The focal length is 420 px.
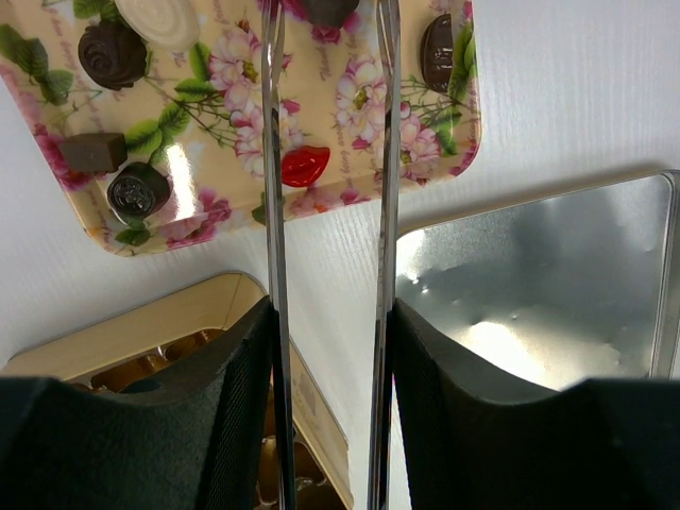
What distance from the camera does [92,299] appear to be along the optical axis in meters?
0.252

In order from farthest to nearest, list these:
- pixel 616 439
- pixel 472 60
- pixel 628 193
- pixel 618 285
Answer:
pixel 618 285 → pixel 628 193 → pixel 472 60 → pixel 616 439

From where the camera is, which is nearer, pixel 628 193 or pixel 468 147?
pixel 468 147

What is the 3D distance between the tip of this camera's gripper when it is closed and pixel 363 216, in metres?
0.102

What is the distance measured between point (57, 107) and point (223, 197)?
89 millimetres

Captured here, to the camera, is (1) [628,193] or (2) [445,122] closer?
(2) [445,122]

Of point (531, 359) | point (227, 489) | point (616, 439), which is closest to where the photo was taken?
point (616, 439)

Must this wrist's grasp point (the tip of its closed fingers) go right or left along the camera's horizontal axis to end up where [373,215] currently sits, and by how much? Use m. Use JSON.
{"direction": "right", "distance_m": 0.022}

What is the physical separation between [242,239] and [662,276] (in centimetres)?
27.2

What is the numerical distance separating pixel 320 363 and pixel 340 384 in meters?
0.023

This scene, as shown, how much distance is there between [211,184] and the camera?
8.86 inches

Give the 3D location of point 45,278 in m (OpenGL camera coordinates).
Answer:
(-0.175, -0.013, -0.244)

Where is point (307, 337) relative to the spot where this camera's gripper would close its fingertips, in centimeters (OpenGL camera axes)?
(-1.9, -3.4, -12.4)

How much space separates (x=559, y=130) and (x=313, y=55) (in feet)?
0.455

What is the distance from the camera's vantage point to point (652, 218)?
0.832 ft

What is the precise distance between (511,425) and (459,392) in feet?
0.064

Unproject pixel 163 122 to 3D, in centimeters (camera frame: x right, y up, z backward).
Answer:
(-9.0, 6.8, -21.0)

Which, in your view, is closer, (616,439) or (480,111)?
(616,439)

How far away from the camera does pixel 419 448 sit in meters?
0.087

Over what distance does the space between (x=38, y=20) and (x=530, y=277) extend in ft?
0.971

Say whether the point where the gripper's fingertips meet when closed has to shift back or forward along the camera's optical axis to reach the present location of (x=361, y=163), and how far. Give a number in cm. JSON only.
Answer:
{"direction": "forward", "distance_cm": 7.7}

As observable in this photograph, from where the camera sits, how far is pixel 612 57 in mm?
214

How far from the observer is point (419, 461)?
3.43 inches

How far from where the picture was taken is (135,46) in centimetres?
18.9

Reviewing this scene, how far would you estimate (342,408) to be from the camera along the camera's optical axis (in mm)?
302

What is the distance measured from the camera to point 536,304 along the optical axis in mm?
274

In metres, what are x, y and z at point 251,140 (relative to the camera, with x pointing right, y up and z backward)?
(-0.047, 0.061, -0.217)
